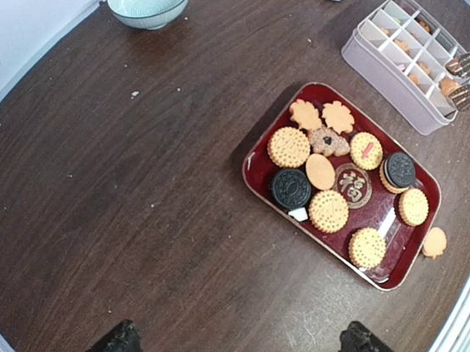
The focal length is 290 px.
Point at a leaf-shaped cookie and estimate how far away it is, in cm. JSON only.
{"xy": [304, 114], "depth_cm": 32.0}
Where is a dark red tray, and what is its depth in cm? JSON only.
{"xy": [379, 214], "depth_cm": 32.4}
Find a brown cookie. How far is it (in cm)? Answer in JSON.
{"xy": [326, 141], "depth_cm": 32.3}
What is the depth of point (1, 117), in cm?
30.7
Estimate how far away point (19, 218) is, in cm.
28.7
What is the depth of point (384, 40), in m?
0.32
